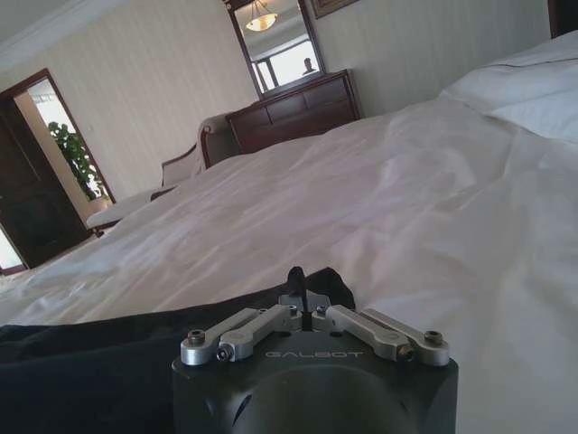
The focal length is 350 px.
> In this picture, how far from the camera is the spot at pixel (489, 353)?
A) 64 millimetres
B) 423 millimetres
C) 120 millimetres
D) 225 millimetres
D)
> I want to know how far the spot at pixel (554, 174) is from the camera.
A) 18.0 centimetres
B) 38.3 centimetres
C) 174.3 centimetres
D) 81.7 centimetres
B)
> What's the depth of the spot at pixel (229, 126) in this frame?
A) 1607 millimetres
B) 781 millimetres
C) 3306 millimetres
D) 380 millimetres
C)
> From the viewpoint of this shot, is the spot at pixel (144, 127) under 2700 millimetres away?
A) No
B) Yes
A)
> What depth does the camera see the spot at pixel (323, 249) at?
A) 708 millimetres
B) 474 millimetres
B)
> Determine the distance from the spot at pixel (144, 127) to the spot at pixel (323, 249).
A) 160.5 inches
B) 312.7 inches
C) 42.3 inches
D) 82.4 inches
A)
